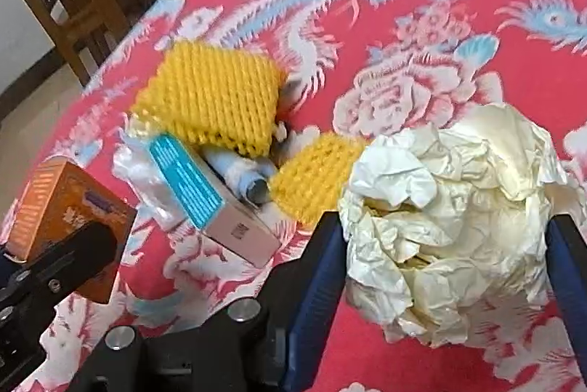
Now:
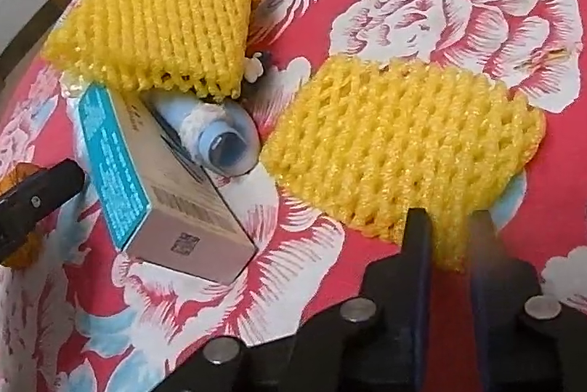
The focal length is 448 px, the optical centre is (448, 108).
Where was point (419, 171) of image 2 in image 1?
hidden
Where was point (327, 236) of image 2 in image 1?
hidden
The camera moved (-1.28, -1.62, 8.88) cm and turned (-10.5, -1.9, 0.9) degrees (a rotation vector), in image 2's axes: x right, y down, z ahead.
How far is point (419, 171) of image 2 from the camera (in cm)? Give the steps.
In image 1: hidden, so can't triangulate
Estimated depth ≈ 13.9 cm
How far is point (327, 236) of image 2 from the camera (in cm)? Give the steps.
In image 1: hidden, so can't triangulate
Estimated depth ≈ 14.2 cm
